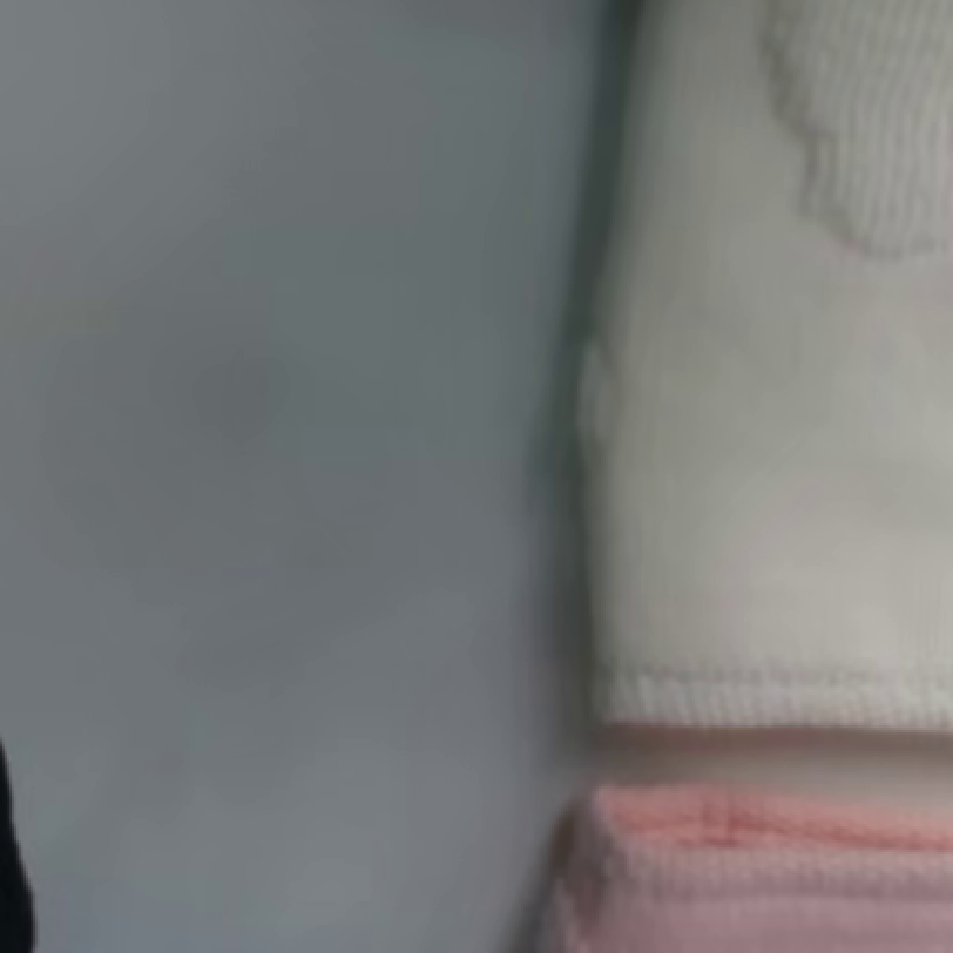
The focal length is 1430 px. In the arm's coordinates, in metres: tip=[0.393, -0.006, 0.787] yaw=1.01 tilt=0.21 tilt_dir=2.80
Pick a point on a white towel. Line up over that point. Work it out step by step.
White towel: at (933, 379)
Where the gripper would land: (556, 570)
Gap right in the image ≈ 0.042 m
Gap up in the image ≈ 0.024 m
Image right, in the arm's axes = (cos(yaw), sin(yaw)) = (cos(1.01), sin(1.01)) = (0.532, 0.847)
Image up, in the arm's axes = (-sin(yaw), cos(yaw)) = (-0.847, 0.532)
Move = gap right × image right + gap up × image up = 0.042 × (0.532, 0.847) + 0.024 × (-0.847, 0.532) = (0.002, 0.048) m
Goal = tip + move = (0.393, -0.006) + (0.002, 0.048) = (0.395, 0.042) m
Distance to move = √(0.002² + 0.048²) = 0.048 m
Lined up before moving (within 0.02 m)? 0.048 ≥ 0.02, so no
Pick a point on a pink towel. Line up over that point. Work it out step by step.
Pink towel: at (672, 869)
Where the gripper would land: (556, 570)
Gap right in the image ≈ 0.013 m
Gap up in the image ≈ -0.028 m
Image right, in the arm's axes = (cos(yaw), sin(yaw)) = (cos(1.01), sin(1.01)) = (0.532, 0.847)
Image up, in the arm's axes = (-sin(yaw), cos(yaw)) = (-0.847, 0.532)
Move = gap right × image right + gap up × image up = 0.013 × (0.532, 0.847) + (-0.028) × (-0.847, 0.532) = (0.031, -0.004) m
Goal = tip + move = (0.393, -0.006) + (0.031, -0.004) = (0.424, -0.010) m
Distance to move = √(0.031² + (-0.004)²) = 0.031 m
Lined up before moving (within 0.02 m)? 0.031 ≥ 0.02, so no
